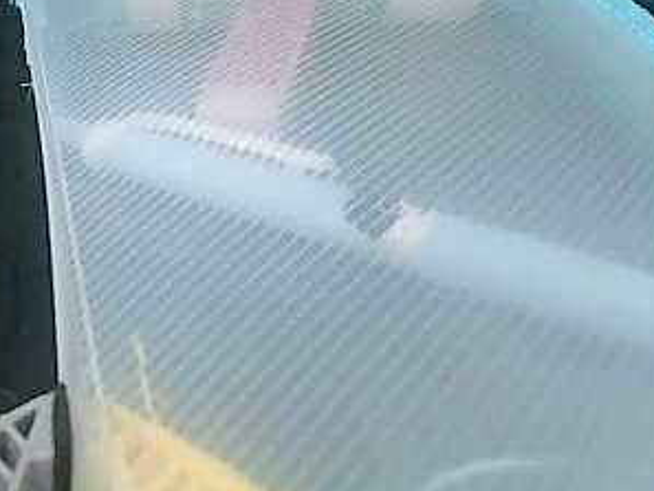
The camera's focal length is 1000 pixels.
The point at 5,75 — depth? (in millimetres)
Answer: ~230mm.
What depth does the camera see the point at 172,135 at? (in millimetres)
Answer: ~217mm.
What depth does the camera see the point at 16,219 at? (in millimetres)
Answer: ~227mm.
